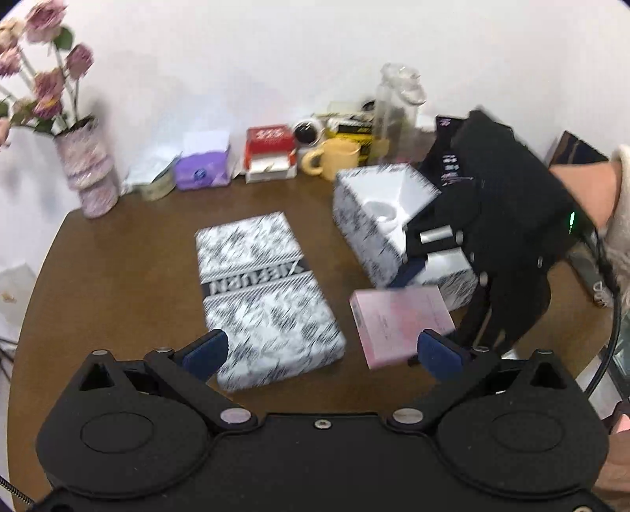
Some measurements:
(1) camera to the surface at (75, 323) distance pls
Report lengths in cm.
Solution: About 36.4 centimetres
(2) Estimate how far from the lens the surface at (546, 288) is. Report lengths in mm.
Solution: About 163 millimetres
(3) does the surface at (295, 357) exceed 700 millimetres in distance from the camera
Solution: No
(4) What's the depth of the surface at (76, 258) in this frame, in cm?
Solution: About 47.0 centimetres
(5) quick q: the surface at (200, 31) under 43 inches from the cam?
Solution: Yes
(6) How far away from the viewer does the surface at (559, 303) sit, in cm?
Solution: About 43.9 centimetres
